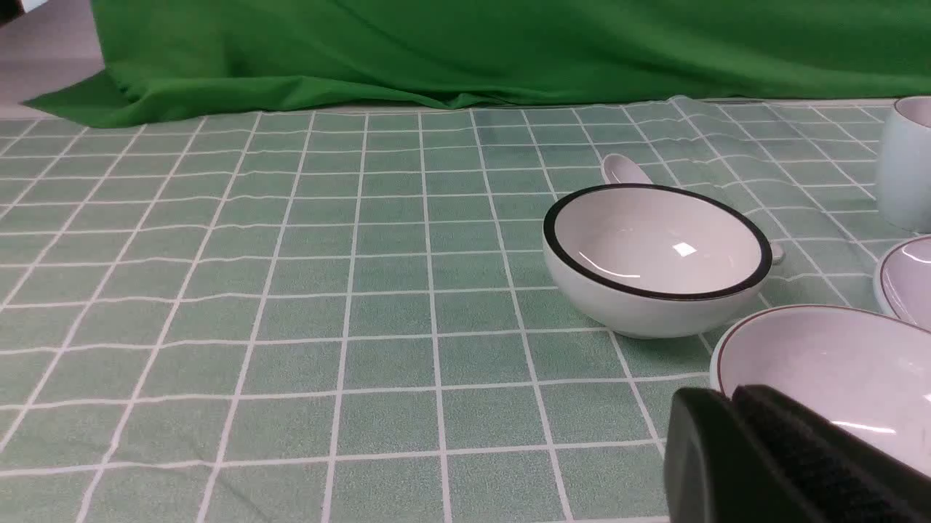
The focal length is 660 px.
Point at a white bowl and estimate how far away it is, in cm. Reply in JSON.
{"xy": [657, 256], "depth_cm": 36.5}
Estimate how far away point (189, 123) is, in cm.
57.2
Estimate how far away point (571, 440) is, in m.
0.292
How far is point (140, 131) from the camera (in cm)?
55.6
